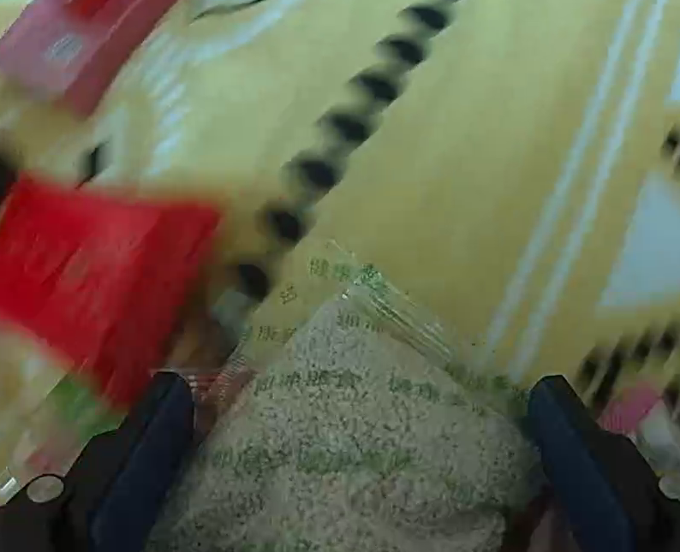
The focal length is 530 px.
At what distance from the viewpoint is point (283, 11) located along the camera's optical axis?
19.2cm

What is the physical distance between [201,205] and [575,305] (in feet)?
0.37

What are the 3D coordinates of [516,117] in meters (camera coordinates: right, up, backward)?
(0.054, 0.048, -0.150)

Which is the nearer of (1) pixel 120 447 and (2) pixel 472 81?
(1) pixel 120 447

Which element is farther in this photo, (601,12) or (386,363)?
(601,12)

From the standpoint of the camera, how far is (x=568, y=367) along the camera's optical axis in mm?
122

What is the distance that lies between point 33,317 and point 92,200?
4.6 cm

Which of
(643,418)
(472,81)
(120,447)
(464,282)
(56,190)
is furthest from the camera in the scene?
(56,190)

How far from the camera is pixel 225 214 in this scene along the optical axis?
166 mm

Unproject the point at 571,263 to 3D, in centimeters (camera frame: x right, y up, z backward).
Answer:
(6.1, 0.3, -13.0)

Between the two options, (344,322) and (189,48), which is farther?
(189,48)

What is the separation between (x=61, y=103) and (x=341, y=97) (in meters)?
0.13

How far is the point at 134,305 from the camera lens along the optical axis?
14.3cm

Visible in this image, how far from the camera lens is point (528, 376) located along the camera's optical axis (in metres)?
0.12

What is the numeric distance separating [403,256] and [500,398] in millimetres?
47

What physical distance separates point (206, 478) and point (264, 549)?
1.9 cm

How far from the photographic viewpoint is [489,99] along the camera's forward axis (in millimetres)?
154

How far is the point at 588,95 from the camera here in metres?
0.14

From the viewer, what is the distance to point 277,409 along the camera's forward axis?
10.6 cm

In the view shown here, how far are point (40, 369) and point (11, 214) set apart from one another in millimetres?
69

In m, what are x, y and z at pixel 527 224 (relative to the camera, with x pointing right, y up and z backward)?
(0.052, 0.014, -0.138)

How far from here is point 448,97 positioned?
15.9 cm

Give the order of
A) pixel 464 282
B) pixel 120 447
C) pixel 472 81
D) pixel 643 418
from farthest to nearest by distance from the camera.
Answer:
pixel 472 81 → pixel 464 282 → pixel 643 418 → pixel 120 447
